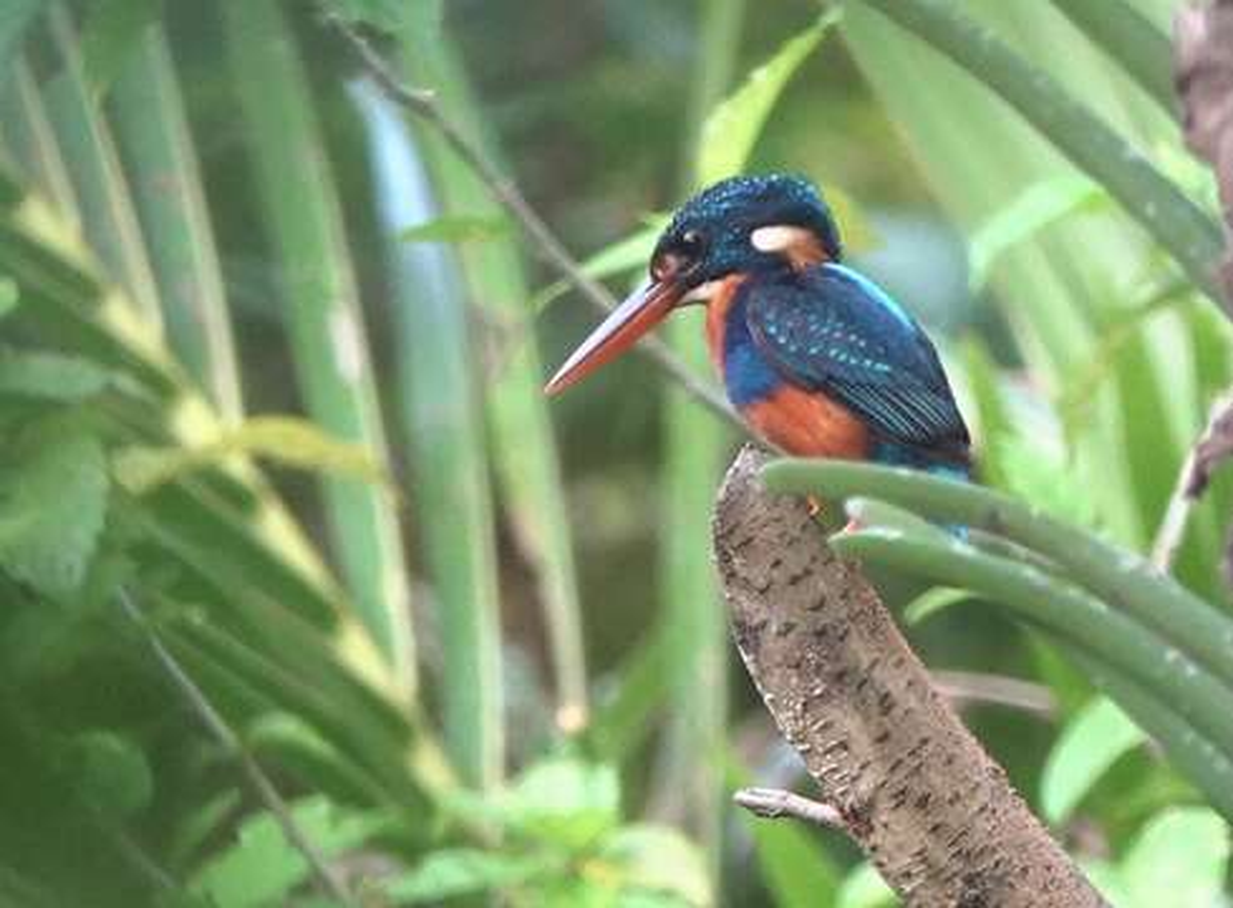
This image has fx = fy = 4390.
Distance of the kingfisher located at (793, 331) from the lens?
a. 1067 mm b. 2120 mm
a
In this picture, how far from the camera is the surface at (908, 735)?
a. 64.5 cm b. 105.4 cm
b
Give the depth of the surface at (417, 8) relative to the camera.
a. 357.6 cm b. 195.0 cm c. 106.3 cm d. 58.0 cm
c
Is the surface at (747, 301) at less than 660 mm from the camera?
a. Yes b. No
b
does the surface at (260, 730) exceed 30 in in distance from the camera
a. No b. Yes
b
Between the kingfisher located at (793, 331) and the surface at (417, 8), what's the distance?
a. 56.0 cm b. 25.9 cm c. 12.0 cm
c
